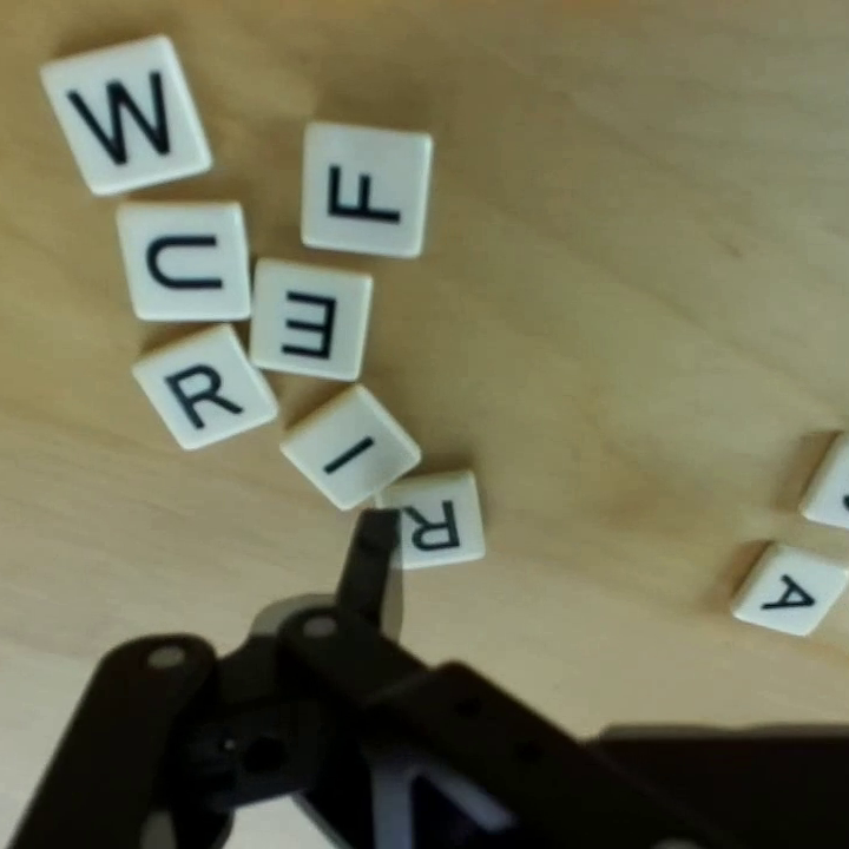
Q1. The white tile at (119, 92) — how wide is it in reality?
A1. around 1.9 cm

